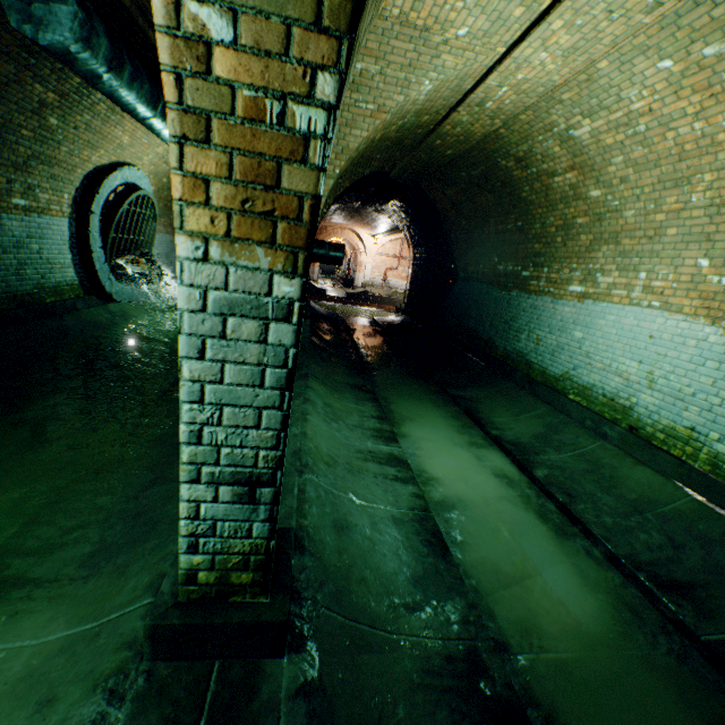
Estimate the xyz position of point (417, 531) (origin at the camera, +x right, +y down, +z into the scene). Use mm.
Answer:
(493, 1521, 3256)

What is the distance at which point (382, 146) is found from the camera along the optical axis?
6898 mm

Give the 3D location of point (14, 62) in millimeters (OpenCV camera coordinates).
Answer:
(-4767, -4101, 4961)

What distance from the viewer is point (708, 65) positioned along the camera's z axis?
3.34 meters

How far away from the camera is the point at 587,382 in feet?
19.1

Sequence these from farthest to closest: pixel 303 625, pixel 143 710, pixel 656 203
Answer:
1. pixel 656 203
2. pixel 303 625
3. pixel 143 710

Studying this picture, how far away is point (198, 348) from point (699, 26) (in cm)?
486

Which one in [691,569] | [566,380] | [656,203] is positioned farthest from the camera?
[566,380]

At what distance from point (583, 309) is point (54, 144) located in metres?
9.76

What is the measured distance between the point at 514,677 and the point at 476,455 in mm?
3012

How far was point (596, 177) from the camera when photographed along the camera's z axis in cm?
534

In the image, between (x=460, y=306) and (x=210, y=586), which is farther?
(x=460, y=306)

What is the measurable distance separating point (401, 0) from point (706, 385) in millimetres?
5203

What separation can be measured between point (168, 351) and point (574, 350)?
785 centimetres

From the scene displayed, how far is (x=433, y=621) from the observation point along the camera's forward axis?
2.43 m

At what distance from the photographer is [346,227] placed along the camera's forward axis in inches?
1109

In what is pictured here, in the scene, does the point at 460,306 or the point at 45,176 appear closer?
the point at 45,176

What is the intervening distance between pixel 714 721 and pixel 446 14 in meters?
5.97

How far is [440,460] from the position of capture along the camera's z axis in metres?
4.87

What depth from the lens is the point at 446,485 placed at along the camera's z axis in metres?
4.31

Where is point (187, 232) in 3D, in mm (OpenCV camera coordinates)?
(-608, -450, 1259)

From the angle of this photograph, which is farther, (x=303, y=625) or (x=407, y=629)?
(x=407, y=629)

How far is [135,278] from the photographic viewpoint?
10320 millimetres
